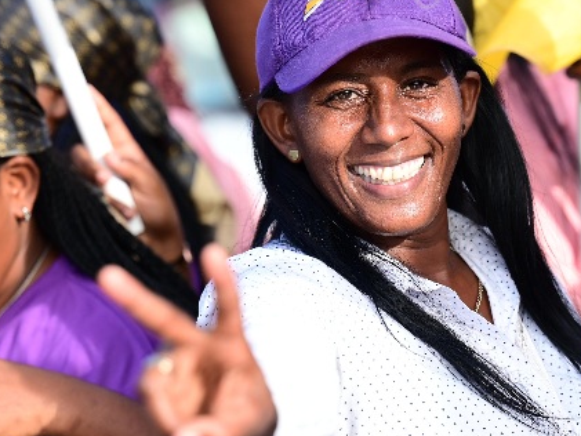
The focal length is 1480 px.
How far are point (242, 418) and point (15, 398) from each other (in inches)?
29.5

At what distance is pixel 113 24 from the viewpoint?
3.30 metres

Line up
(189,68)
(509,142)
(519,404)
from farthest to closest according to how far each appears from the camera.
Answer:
(189,68) → (509,142) → (519,404)

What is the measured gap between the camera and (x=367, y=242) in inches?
83.0

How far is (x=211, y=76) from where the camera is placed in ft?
22.5

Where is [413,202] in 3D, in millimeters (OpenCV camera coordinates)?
(170, -22, 2062)

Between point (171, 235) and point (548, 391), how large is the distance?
41.5 inches

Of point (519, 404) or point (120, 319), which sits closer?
point (519, 404)

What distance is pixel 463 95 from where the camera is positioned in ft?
7.22

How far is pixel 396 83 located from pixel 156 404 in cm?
78

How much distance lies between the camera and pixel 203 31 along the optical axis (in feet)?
23.1

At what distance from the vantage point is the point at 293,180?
6.97 ft

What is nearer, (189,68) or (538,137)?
(538,137)

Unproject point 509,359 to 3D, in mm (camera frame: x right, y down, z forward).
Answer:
(301, 194, 2042)

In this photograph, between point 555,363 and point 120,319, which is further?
point 120,319

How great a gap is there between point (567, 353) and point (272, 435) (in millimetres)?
669

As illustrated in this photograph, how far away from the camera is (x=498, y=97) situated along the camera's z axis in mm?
2340

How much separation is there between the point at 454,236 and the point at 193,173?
1.15 m

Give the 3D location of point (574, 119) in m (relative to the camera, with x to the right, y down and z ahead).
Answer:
(0.58, -0.20, 3.03)

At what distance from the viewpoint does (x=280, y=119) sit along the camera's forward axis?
214 cm

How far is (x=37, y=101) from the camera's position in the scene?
271 cm

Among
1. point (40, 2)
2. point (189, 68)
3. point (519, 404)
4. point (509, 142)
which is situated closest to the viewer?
point (519, 404)

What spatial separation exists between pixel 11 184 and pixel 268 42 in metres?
0.75
